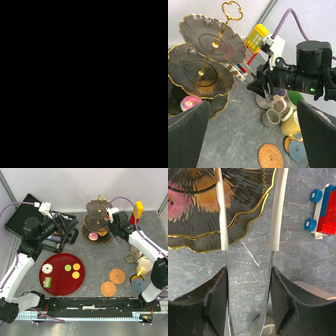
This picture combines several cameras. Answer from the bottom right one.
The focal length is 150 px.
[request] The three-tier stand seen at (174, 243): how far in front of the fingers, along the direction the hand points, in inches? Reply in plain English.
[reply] The approach-axis offset between the TCP and the three-tier stand seen at (174, 243) is 3.5 inches.
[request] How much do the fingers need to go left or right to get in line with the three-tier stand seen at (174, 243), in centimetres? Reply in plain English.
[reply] I need to move sideways to line up with the three-tier stand seen at (174, 243), and the move is 12.7 centimetres to the left.
